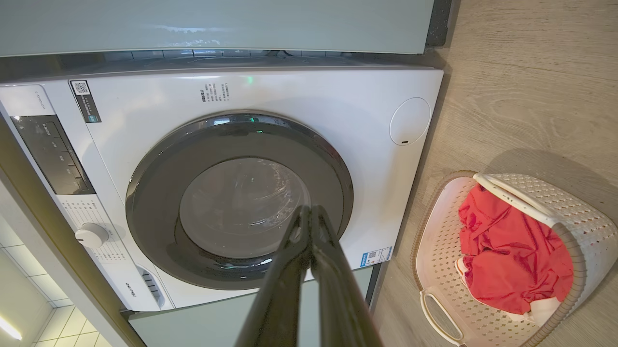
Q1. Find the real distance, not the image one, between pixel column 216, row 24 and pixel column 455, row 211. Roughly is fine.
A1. 54 cm

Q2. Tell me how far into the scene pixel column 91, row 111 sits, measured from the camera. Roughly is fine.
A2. 39 cm

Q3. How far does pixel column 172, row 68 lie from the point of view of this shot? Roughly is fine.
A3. 40 cm

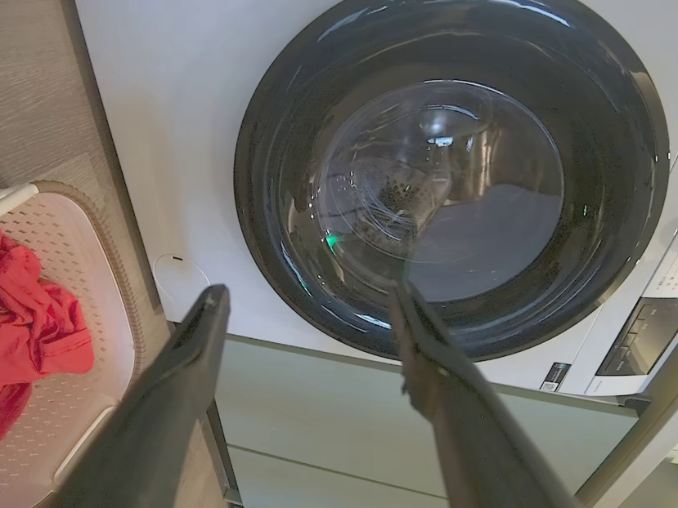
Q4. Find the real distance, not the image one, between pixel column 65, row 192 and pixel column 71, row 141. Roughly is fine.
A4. 22 cm

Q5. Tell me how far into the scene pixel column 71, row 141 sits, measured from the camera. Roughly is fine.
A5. 52 cm

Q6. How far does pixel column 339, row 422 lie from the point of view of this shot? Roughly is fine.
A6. 83 cm

